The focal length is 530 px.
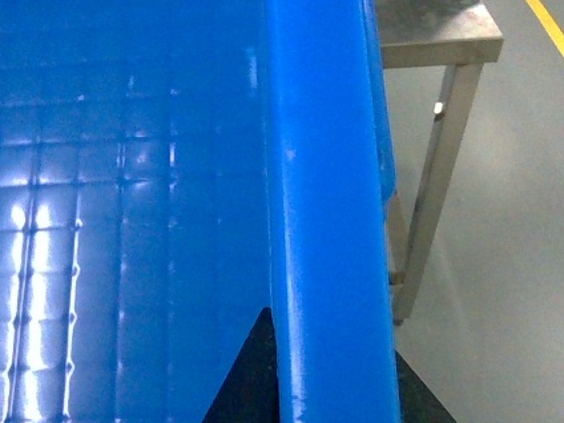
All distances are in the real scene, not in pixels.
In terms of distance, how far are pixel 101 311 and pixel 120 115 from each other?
9.3 centimetres

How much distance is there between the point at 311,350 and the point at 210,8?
0.758ft

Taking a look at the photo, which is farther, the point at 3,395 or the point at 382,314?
the point at 3,395

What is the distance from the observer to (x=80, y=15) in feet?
0.876

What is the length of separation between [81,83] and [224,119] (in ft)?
0.245

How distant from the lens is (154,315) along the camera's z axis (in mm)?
224

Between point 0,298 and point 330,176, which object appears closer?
point 330,176

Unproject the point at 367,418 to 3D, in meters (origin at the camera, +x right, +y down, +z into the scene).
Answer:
(0.011, 0.026, 0.068)

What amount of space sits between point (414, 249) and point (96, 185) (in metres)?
0.886

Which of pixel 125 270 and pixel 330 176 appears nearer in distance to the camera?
pixel 330 176

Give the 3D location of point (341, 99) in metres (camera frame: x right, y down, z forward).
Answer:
(0.009, -0.017, 0.079)

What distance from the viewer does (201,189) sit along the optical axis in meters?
0.239

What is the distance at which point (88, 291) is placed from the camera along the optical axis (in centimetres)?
22.8

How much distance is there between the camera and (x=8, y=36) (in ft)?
0.868

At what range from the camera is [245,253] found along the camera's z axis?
0.750 feet

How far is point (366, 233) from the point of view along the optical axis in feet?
0.246

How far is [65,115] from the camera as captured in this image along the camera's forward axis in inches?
9.93

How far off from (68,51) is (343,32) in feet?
0.726

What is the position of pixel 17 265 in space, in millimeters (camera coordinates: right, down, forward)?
(-117, 24, 232)

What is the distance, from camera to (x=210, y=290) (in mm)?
226

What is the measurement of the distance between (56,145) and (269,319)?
202mm
